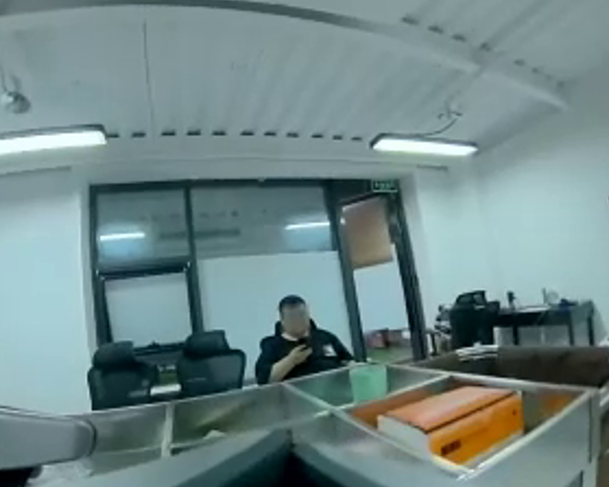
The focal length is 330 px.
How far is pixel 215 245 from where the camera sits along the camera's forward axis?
3.25 meters

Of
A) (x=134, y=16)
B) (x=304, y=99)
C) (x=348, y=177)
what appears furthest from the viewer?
(x=348, y=177)

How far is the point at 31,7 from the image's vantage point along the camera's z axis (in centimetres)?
108.9

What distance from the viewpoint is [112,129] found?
249.5 cm

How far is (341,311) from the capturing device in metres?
3.54

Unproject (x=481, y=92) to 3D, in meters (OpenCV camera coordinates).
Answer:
(1.648, -1.420, 2.762)

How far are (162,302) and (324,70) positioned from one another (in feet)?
8.08

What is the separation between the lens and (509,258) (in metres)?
3.35

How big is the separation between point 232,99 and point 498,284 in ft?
11.10

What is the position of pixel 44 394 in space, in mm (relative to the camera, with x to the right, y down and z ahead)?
(-2154, 1221, 2076)

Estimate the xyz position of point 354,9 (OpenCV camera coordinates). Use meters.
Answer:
(0.256, -1.153, 1.445)

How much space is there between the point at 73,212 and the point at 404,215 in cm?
359.0

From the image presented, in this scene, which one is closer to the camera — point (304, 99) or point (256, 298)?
point (304, 99)

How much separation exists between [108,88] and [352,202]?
2764 millimetres

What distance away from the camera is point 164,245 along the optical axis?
3.04 m

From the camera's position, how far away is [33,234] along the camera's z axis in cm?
232.5

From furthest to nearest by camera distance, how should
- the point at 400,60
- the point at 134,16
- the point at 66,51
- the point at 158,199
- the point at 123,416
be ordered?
the point at 158,199 > the point at 400,60 > the point at 66,51 > the point at 134,16 > the point at 123,416

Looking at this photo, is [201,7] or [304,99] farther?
[304,99]

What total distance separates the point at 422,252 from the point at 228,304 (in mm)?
2256

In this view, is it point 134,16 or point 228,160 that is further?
point 228,160

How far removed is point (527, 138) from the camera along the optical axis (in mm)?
3119

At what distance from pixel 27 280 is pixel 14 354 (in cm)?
64.5

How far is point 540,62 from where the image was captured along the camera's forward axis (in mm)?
2317
